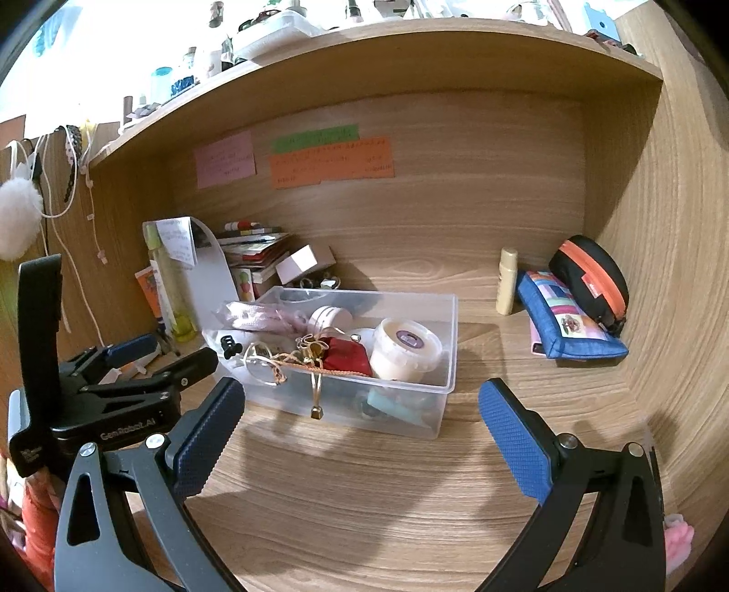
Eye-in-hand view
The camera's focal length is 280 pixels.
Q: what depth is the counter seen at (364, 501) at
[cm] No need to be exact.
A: 18 cm
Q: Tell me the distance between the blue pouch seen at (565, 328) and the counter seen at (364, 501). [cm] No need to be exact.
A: 27 cm
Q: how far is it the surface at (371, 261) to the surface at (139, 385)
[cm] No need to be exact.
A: 40 cm
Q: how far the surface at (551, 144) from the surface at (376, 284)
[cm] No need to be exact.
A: 38 cm
